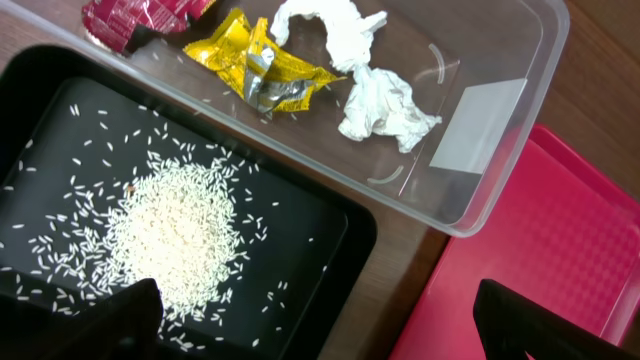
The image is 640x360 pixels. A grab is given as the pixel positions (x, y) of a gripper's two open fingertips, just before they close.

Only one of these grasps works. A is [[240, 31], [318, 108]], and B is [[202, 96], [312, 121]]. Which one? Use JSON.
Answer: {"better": "A", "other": "blocked"}

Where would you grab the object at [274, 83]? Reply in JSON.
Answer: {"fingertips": [[235, 44], [318, 106]]}

